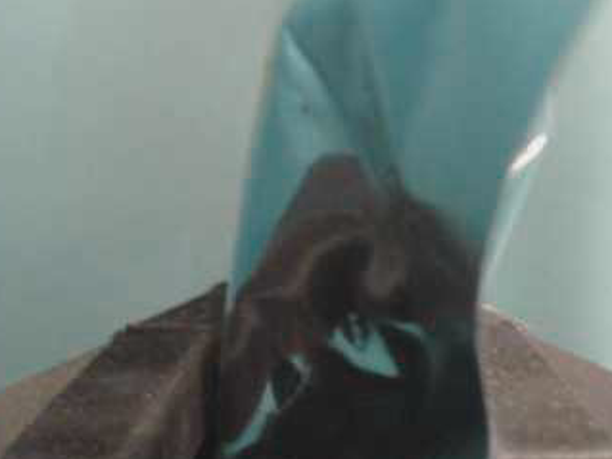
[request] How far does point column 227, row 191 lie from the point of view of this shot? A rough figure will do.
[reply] 19 centimeters.
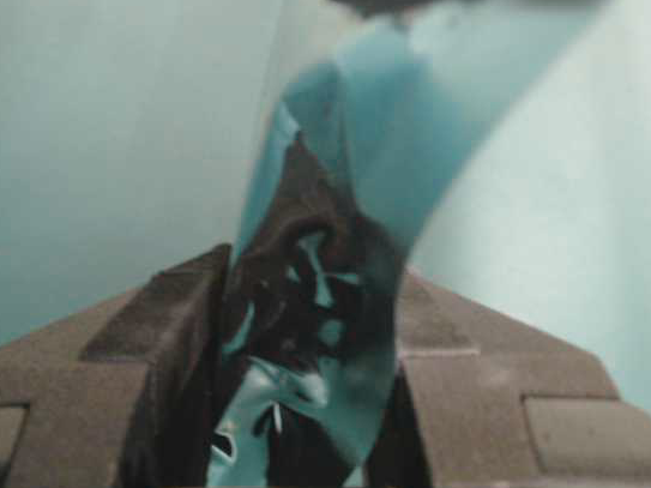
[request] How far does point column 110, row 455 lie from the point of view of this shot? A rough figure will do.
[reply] 7 centimeters.
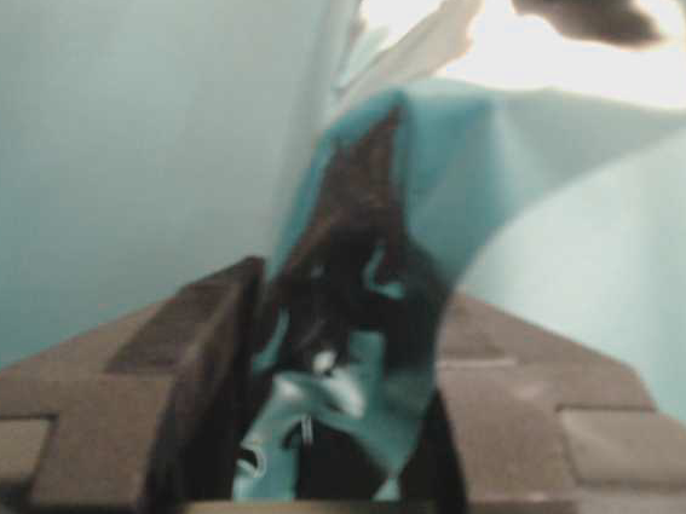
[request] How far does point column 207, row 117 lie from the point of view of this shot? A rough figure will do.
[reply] 21 centimeters.
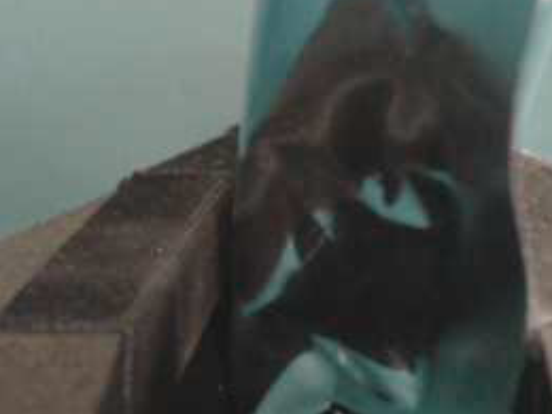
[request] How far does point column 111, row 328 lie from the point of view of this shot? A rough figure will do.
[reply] 9 centimeters.
